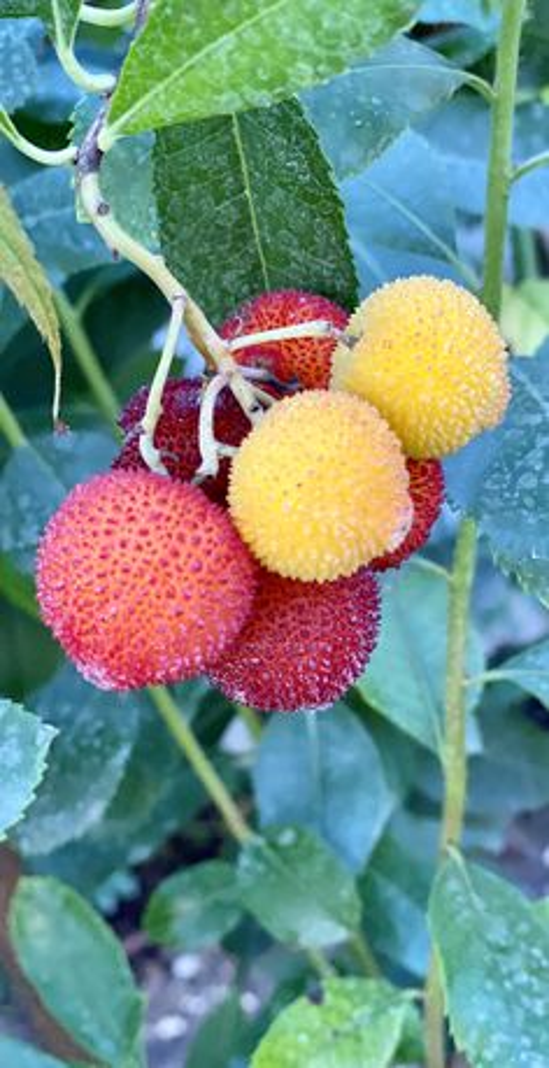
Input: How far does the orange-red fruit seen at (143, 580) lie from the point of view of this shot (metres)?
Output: 0.254 metres
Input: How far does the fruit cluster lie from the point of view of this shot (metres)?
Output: 0.250 metres
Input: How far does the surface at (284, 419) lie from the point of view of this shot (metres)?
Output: 0.252 metres
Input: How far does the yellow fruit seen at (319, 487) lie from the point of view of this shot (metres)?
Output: 0.251 metres
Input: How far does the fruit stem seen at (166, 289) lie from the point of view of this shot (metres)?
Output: 0.251 metres
